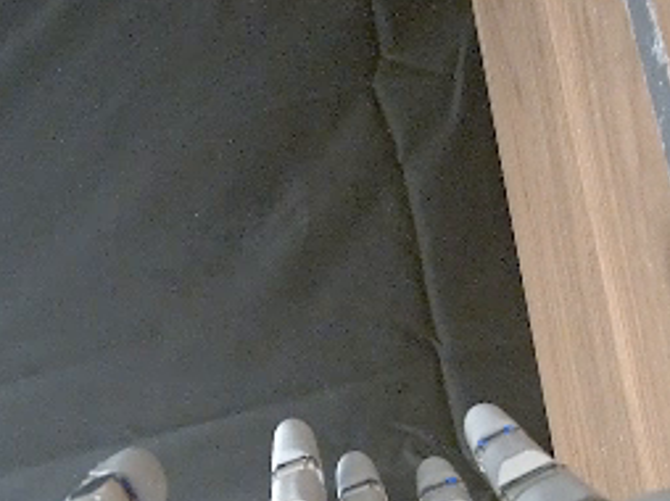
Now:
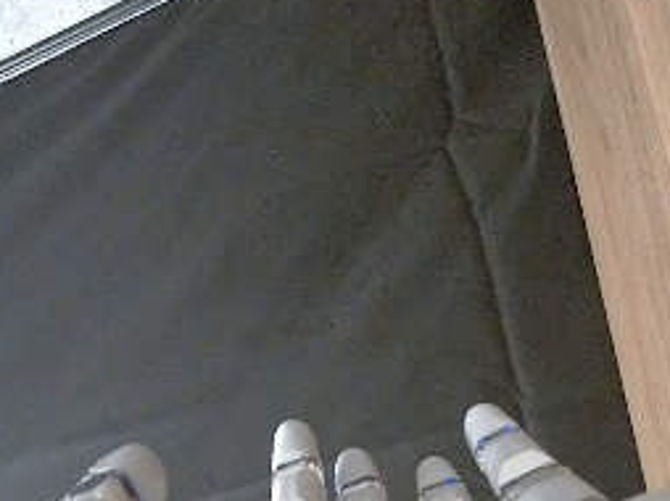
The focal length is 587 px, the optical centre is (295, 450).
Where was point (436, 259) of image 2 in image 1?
[361, 207]
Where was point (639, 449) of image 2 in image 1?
[544, 394]
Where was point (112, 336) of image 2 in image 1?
[34, 280]
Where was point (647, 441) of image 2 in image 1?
[550, 386]
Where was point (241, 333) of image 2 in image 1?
[168, 279]
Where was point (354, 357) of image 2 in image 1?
[281, 304]
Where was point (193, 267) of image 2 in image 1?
[118, 210]
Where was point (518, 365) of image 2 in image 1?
[437, 312]
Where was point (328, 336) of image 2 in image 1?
[255, 282]
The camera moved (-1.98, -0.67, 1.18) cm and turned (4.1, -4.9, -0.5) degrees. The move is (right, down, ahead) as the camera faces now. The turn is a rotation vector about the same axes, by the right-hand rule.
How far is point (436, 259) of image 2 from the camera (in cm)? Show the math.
Same point in image 1: (361, 207)
Lens distortion: small, but non-square pixels can throw off triangulation
Depth: about 54.3 cm
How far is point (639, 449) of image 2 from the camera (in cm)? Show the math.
Same point in image 1: (544, 394)
Lens distortion: small
Without the rotation = (544, 394) rotated by (-4.1, 4.9, 0.5) degrees = (605, 437)
Disparity in x = 605 - 639 = -34 px
Pixels from centre = 605 - 295 = 310 px
Depth = (focal length * move right - pixels from centre * move ahead) / disparity = (587 * (-1.98) - 310 * 1.18) / (-34) = (-1162.26 - 365.8) / (-34) = -1528.06 / (-34) = 44.9 cm
